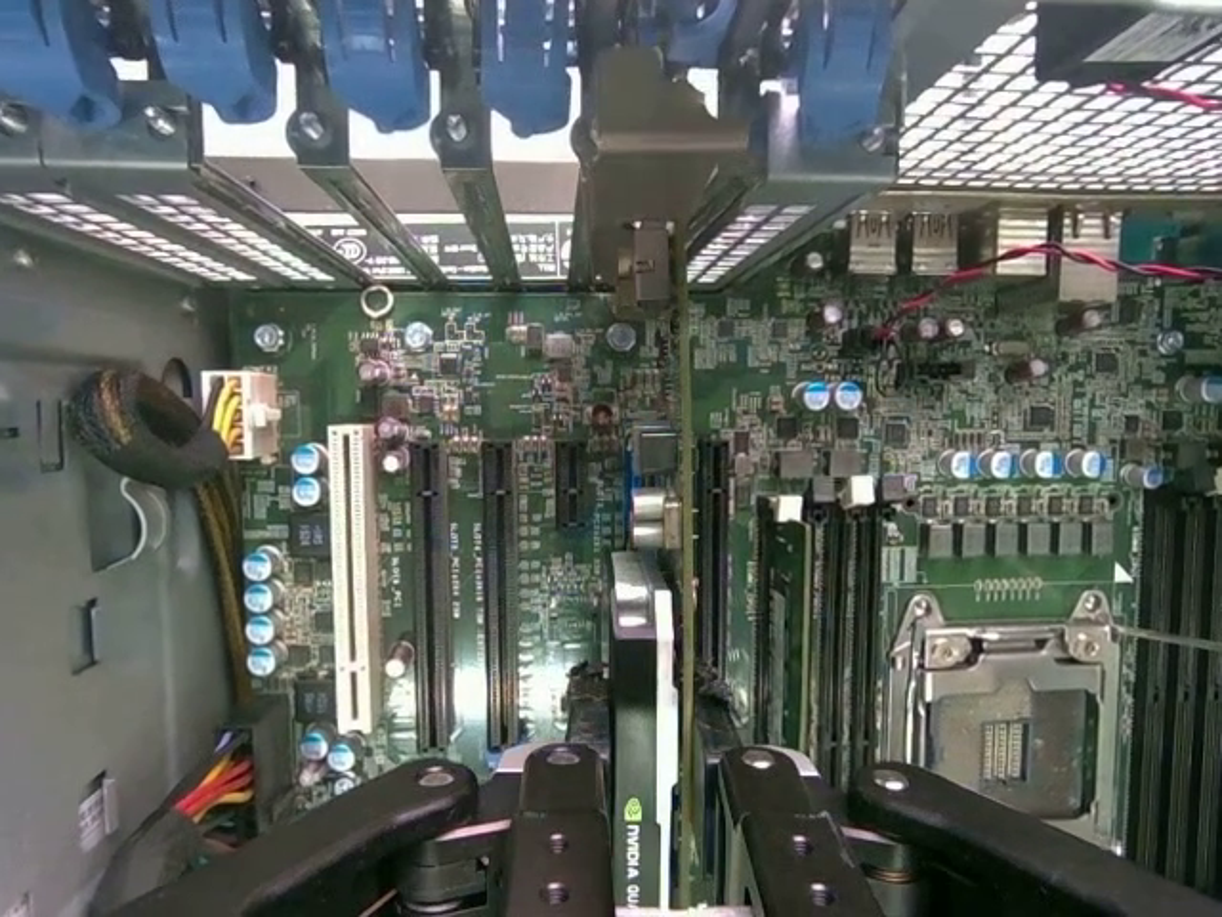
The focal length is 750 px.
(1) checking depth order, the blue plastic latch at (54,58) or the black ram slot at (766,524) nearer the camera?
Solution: The blue plastic latch.
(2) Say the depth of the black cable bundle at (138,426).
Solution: 15.3 centimeters.
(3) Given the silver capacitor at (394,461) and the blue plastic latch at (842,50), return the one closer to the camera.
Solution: The blue plastic latch.
